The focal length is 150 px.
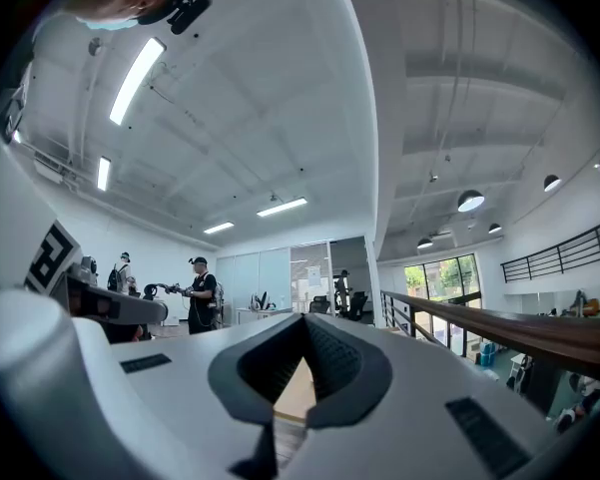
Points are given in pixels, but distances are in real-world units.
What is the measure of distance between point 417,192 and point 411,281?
3.88 metres

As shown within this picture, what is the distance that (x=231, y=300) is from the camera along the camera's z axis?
4402mm

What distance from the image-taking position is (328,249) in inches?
145.46

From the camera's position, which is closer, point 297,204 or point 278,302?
point 297,204

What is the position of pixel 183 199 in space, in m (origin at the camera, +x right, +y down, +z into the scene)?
(-3.565, -1.240, 3.849)

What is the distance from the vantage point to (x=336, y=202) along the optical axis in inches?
155.32

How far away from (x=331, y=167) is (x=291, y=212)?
186.4 cm

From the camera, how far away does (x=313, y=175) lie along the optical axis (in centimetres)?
329.9

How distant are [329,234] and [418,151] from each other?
274.5 cm

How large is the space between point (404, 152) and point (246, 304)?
548.6cm

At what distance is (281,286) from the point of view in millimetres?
3881

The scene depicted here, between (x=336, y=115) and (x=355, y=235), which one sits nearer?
(x=336, y=115)

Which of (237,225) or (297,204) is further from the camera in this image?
(237,225)

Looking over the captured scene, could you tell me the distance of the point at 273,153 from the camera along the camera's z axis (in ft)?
9.08

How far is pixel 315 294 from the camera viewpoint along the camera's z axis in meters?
3.50

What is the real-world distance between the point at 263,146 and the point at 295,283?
3.25 m

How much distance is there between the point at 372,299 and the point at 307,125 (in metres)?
3.66

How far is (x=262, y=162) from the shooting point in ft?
9.71

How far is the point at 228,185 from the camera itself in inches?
138.88

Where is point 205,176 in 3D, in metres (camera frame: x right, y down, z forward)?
(-2.327, -1.558, 3.177)

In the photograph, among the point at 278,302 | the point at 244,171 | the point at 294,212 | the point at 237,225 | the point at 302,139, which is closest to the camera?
the point at 302,139

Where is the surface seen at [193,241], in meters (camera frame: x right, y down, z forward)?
(-3.631, 0.072, 4.513)

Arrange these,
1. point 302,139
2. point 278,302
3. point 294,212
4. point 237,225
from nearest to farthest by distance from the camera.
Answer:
1. point 302,139
2. point 278,302
3. point 294,212
4. point 237,225
